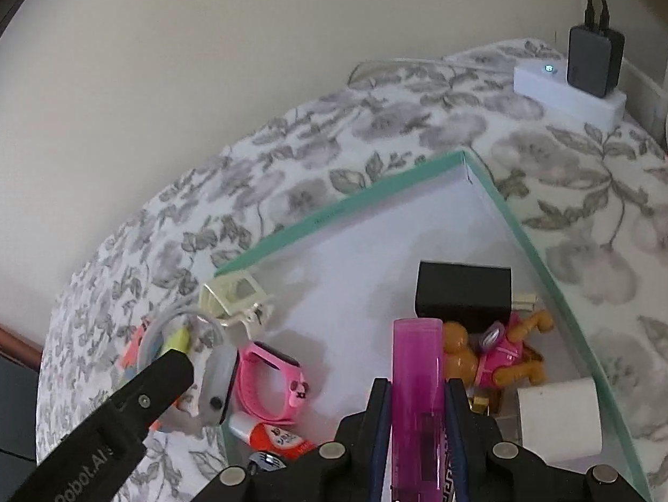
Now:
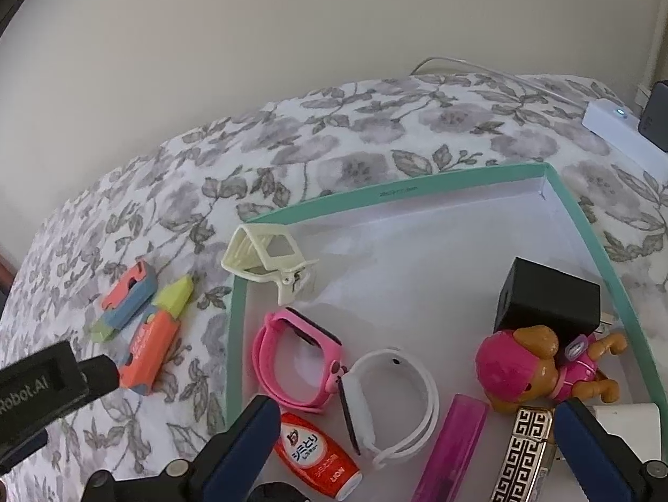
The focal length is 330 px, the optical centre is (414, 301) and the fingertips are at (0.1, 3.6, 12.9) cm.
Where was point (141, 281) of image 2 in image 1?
[148, 338]
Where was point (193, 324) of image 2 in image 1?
[194, 366]
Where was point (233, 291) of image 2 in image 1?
[216, 333]
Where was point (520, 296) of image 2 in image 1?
[425, 297]
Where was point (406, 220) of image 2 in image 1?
[349, 236]
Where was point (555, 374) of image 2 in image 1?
[474, 363]
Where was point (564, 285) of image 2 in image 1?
[470, 277]
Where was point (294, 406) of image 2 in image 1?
[273, 422]
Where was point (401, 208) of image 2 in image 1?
[342, 226]
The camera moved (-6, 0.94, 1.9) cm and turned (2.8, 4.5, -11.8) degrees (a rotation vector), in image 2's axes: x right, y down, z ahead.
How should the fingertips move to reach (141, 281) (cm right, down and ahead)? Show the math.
In image 1: (148, 338)
Lens distortion: too large to triangulate
Estimated depth: about 22.1 cm
Right of the camera: about -24.6 cm
Down from the camera: about -1.8 cm
Offset = (right, down, depth) - fingertips = (-24.6, -1.8, 22.1) - (0.1, 3.6, 12.9) = (-24.7, -5.4, 9.2) cm
Between the fingers? no
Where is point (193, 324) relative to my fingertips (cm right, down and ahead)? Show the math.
In image 1: (194, 366)
Lens distortion: too large to triangulate
Estimated depth: about 21.5 cm
Right of the camera: about -17.3 cm
Down from the camera: about 1.8 cm
Offset = (right, down, depth) - fingertips = (-17.3, 1.8, 21.5) - (0.1, 3.6, 12.9) = (-17.4, -1.8, 8.6) cm
Between the fingers? no
